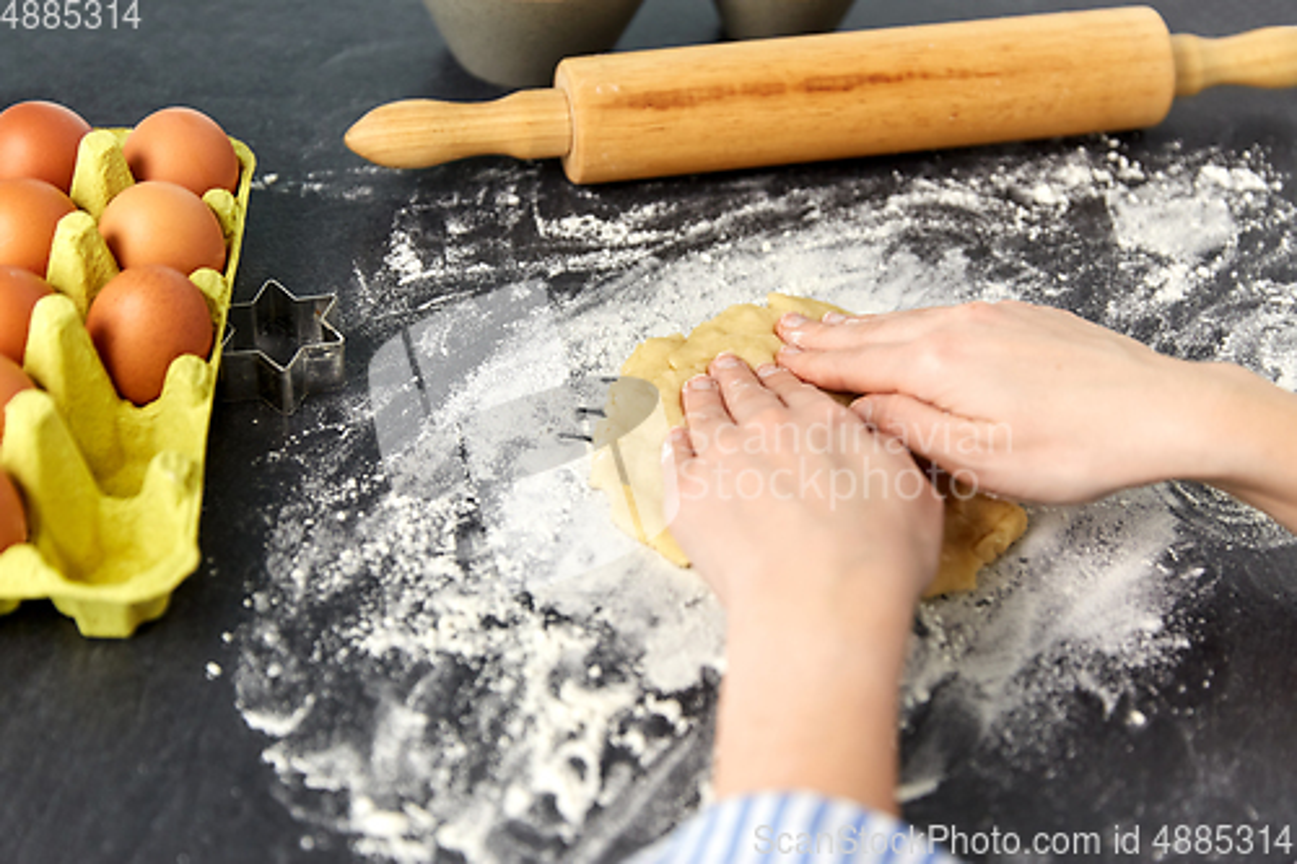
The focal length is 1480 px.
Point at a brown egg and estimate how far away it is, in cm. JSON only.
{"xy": [149, 328], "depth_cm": 56.7}
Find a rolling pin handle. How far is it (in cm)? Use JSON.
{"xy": [465, 131], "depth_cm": 71.2}
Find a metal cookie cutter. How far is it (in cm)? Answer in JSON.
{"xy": [281, 348], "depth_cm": 65.2}
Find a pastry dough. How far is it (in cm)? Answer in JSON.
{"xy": [753, 346], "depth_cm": 63.6}
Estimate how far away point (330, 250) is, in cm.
70.3
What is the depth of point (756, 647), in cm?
49.3
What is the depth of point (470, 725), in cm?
53.2
